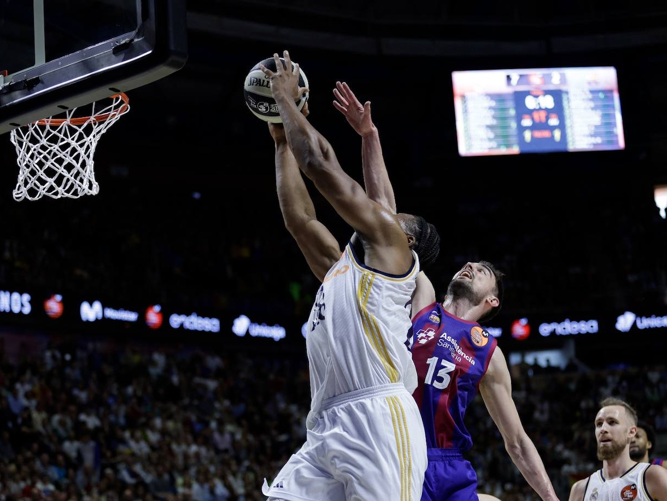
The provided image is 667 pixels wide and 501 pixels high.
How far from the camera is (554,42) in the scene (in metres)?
19.6

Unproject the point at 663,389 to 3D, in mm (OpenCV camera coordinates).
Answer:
(6842, 2864, 17801)

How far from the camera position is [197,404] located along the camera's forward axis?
50.7 ft

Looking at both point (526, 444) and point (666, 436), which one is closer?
point (526, 444)

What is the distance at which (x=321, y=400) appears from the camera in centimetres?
338

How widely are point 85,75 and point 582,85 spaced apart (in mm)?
15004

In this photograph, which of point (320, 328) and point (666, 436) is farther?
point (666, 436)

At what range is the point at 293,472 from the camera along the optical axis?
10.6 ft

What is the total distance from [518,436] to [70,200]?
14.8 m

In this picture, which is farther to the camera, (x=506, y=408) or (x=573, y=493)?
(x=573, y=493)

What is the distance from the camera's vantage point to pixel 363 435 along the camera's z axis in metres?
3.20

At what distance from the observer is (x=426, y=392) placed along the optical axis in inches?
168

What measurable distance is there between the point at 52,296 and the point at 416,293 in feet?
38.9

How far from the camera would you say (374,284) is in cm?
336

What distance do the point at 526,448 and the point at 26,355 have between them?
38.1ft

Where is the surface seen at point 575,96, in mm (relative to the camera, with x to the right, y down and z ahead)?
(4960, -3161, 17611)

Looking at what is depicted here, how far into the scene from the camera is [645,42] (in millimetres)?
19428

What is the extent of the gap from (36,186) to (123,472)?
23.5 feet

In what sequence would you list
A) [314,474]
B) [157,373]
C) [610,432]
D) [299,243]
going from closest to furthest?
[314,474], [299,243], [610,432], [157,373]

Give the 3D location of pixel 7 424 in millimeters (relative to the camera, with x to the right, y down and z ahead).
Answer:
(-4602, 2458, 12066)

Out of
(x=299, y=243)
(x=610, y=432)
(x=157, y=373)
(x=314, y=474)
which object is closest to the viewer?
(x=314, y=474)

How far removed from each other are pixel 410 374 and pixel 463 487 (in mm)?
879

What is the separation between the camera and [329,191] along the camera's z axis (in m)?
3.35
